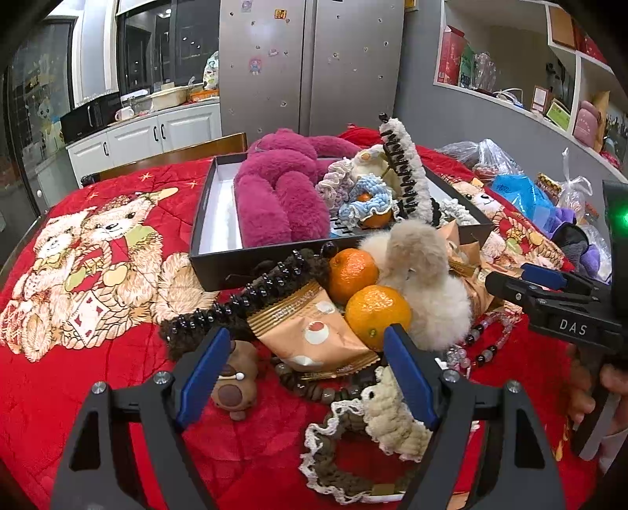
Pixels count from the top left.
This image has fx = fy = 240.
(1) What is the position of the magenta plush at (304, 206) expressed in the camera frame? Axes: x forward, y right, z down. Answer in mm.
Solution: (189, -3, -45)
(2) From the gripper camera's point of view, where exactly is the orange snack packet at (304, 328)? Please answer with x, y, z in mm using the axes x forward, y right, z down.
Solution: (120, -2, 33)
